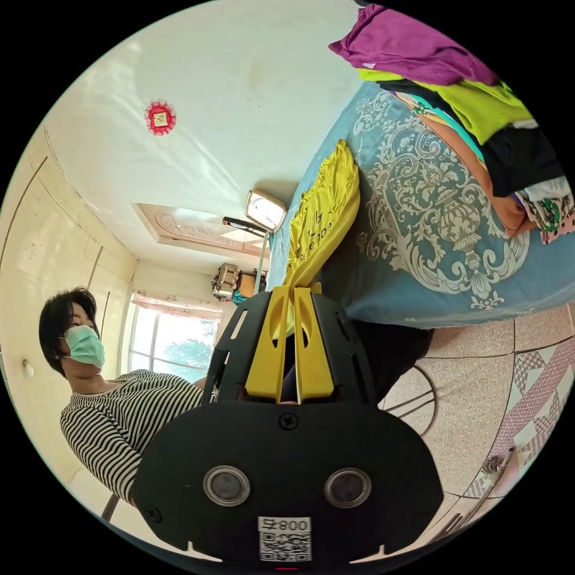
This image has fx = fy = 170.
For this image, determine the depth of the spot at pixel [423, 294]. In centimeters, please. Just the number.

24

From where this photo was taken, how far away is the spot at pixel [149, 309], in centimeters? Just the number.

345

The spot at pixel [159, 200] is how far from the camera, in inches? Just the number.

58

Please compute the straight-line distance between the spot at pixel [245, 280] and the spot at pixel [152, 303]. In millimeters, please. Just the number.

2702

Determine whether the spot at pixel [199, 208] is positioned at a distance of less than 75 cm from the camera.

no

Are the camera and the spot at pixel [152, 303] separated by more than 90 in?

yes

